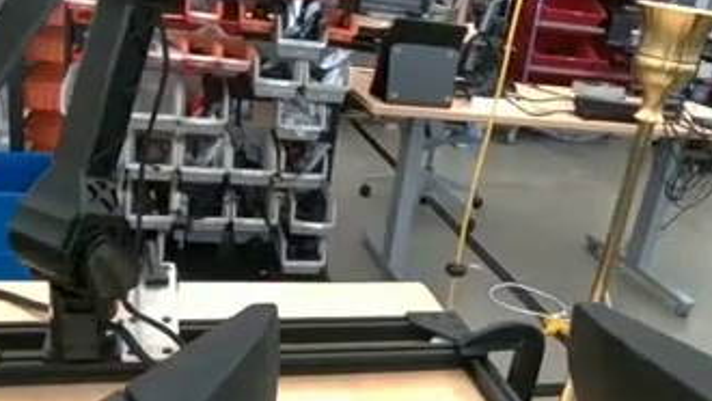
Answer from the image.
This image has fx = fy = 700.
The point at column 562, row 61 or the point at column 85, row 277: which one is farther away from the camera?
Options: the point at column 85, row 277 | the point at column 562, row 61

the point at column 562, row 61

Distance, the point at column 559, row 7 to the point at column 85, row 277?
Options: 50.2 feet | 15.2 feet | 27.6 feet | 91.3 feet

15.2 feet

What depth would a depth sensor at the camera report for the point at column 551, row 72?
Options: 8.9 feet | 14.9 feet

14.9 feet

